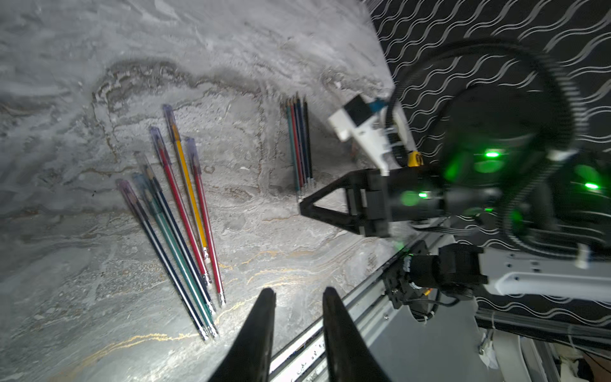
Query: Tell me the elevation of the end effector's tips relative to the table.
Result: 20.7 cm
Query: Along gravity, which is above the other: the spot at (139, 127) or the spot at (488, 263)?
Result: The spot at (488, 263)
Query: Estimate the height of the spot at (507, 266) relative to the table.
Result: 18.0 cm
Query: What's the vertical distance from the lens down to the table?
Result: 29.5 cm
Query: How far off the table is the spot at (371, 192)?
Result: 16.2 cm
